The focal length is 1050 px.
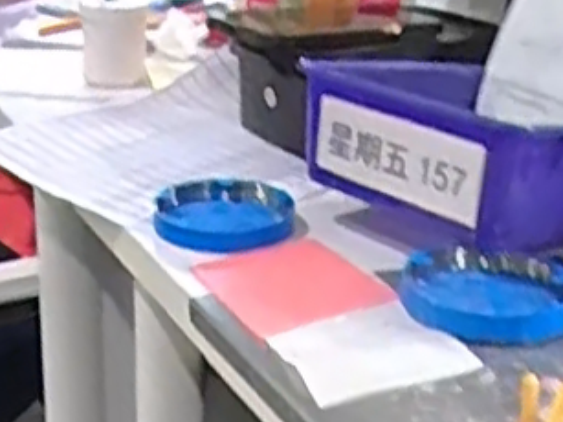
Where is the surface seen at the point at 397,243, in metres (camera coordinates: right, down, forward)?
(0.062, 0.017, 0.566)

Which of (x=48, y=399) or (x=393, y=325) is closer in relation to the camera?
(x=393, y=325)

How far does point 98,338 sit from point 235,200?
29.5 centimetres

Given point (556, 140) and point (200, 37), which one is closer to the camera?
point (556, 140)

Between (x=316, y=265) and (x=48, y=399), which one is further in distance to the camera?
(x=48, y=399)

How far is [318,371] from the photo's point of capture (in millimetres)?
436

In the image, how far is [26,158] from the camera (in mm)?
706

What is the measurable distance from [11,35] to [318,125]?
0.512 meters

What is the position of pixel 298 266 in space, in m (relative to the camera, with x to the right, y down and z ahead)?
(0.009, 0.029, 0.552)

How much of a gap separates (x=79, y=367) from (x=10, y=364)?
1.204 ft

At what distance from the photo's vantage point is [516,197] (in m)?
0.509

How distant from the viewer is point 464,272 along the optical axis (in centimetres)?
51.7

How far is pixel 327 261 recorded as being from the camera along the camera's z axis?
0.556m

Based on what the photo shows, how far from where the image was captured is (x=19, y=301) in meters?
0.835

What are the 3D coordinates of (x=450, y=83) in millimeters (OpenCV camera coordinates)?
(106, -80, 666)

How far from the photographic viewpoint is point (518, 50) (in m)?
0.687

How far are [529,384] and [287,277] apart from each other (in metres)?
0.209

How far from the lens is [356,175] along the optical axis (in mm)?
574

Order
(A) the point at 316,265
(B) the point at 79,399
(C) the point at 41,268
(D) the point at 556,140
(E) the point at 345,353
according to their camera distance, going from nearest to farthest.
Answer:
(E) the point at 345,353 < (D) the point at 556,140 < (A) the point at 316,265 < (C) the point at 41,268 < (B) the point at 79,399

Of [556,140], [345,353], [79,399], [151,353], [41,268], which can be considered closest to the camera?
[345,353]

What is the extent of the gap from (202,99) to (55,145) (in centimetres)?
15.4

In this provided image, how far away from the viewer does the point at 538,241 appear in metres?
0.537

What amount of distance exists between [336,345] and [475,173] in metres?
0.113
